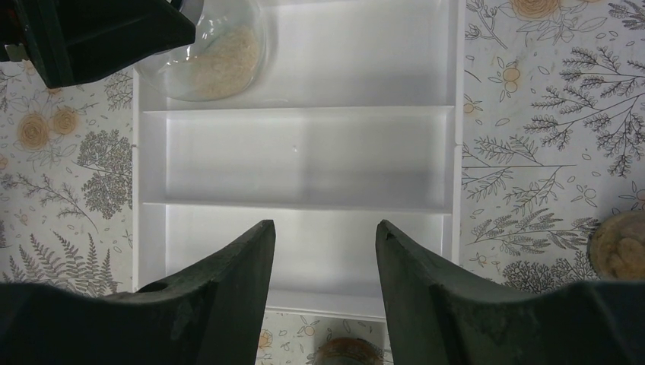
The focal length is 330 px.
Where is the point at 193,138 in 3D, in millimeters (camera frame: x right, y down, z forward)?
(-125, -46, 311)

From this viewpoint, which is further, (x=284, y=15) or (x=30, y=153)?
(x=30, y=153)

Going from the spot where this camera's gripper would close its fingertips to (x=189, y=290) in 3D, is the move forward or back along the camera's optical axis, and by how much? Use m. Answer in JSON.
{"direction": "back", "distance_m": 0.077}

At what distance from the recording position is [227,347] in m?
0.08

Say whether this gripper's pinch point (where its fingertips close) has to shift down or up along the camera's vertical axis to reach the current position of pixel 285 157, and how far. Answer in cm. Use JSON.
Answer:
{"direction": "up", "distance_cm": 4.5}

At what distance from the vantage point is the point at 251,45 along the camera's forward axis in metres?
0.30

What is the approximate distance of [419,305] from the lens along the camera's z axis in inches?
3.10

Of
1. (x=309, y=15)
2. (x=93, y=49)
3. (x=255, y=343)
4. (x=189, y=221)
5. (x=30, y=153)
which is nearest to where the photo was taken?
(x=255, y=343)

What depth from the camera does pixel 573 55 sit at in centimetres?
25.7

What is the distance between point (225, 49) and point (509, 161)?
268mm

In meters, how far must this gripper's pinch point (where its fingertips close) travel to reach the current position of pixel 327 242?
0.15

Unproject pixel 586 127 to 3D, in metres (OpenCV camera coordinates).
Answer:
(0.206, -0.047, 0.257)

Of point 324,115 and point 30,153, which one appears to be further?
point 30,153

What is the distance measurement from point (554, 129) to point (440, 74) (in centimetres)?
10.1

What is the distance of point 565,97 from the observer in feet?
0.85

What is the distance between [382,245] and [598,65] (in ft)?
0.84

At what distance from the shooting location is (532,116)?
0.865 ft

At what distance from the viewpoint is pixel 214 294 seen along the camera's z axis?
0.239 feet

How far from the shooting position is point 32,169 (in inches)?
13.66

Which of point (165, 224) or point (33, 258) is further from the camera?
point (33, 258)

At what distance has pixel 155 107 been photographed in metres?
0.30

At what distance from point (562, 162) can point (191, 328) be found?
0.30 metres

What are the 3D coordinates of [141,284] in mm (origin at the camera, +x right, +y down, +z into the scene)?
(-162, 86, 288)

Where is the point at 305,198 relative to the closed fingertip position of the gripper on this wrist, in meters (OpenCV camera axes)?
(-0.017, -0.007, 0.146)

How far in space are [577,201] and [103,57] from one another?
336 millimetres

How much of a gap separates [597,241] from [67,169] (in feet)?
1.61

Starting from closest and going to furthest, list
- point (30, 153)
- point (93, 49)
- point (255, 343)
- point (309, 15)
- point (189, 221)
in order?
1. point (255, 343)
2. point (93, 49)
3. point (309, 15)
4. point (189, 221)
5. point (30, 153)
